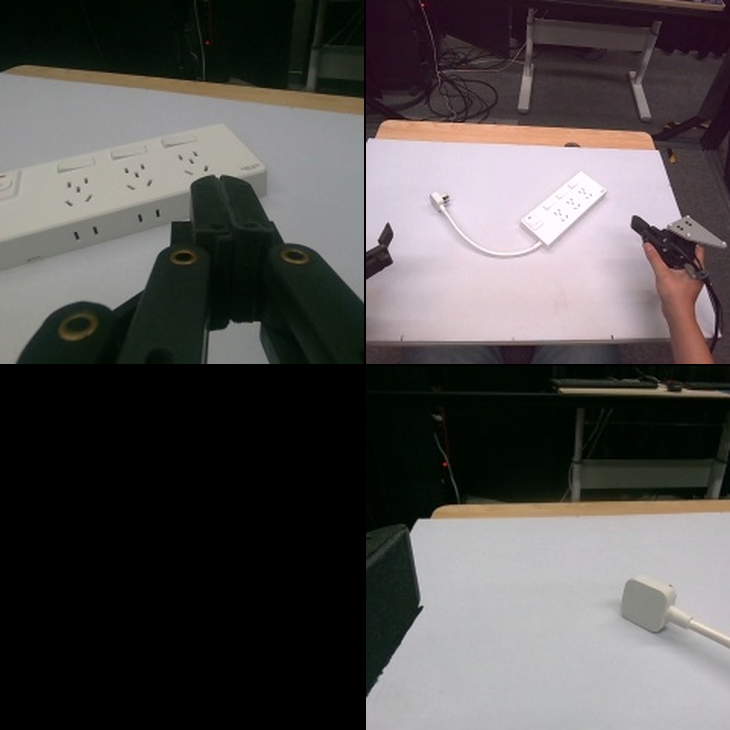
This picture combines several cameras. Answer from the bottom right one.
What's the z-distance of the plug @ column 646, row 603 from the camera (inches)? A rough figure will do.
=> 10 inches from the camera.
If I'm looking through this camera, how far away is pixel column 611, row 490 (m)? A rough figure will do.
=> Somewhere near 2.01 metres.
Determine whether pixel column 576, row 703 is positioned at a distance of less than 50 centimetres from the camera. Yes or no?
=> Yes
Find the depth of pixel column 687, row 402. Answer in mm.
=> Maybe 1088 millimetres.
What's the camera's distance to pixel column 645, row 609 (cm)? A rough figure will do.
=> 27 centimetres, roughly.
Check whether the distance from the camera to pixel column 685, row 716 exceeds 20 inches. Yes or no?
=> No
